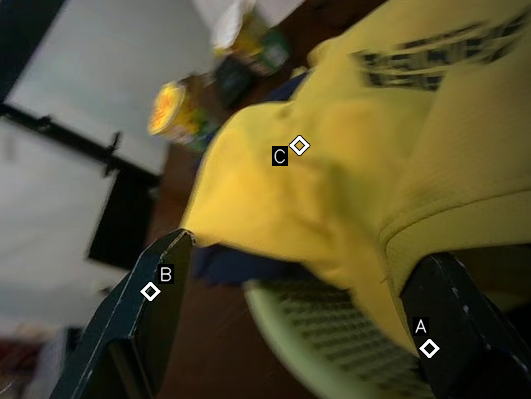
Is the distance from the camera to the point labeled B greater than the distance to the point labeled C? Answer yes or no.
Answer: No.
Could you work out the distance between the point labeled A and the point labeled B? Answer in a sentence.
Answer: The actual distance between the point labeled A and the point labeled B is close to 67 mm.
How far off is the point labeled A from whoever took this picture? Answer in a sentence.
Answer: Along the camera's viewing axis, the point labeled A is 81 mm out.
